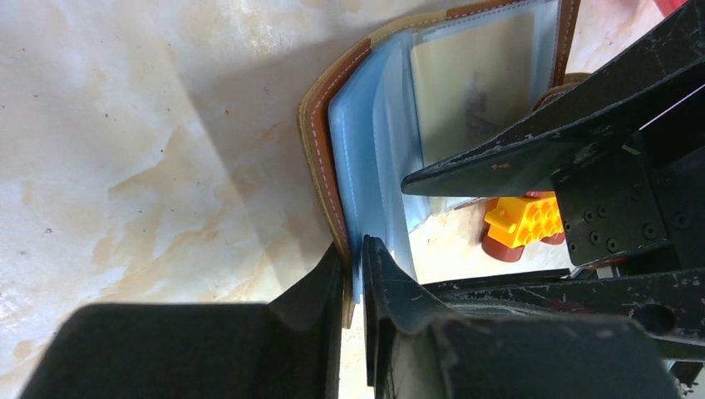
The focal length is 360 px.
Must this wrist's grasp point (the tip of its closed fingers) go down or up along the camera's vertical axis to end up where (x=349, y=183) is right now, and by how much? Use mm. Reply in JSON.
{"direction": "up", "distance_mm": 25}

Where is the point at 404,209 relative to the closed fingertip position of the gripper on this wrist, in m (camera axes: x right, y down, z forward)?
(0.021, -0.015, 0.018)

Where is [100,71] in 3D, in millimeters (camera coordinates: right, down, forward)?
(-70, -35, 96)

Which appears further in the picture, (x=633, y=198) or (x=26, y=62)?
(x=633, y=198)

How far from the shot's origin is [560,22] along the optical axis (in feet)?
0.543

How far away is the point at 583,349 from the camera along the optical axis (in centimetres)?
3.2

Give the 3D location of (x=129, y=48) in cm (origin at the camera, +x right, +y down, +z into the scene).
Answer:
(-6.3, -4.1, 9.7)

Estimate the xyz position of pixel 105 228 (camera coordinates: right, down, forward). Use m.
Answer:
(-0.079, 0.009, 0.111)

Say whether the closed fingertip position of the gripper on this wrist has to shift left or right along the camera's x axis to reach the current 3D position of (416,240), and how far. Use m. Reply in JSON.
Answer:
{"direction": "right", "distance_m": 0.034}

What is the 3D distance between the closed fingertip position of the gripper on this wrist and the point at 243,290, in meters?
0.052

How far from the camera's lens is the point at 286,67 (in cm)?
12.6

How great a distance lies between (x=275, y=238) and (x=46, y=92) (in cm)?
8.7

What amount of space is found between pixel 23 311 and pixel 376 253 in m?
0.110

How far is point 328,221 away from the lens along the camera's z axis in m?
0.130

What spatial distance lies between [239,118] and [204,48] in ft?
0.078

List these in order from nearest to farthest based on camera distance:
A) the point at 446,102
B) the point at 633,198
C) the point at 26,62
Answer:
the point at 26,62 < the point at 633,198 < the point at 446,102

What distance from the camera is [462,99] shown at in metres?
0.167

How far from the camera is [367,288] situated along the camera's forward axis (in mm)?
111

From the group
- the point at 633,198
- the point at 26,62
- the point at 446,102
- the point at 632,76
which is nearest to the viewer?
the point at 26,62

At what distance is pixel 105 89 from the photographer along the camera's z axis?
0.320ft

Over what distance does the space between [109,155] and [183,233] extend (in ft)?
0.115

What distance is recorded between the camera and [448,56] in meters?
0.153

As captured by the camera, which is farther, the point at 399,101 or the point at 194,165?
the point at 399,101

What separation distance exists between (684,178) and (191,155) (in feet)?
0.533

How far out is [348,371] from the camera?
0.728 feet

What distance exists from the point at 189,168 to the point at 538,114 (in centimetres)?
12.6
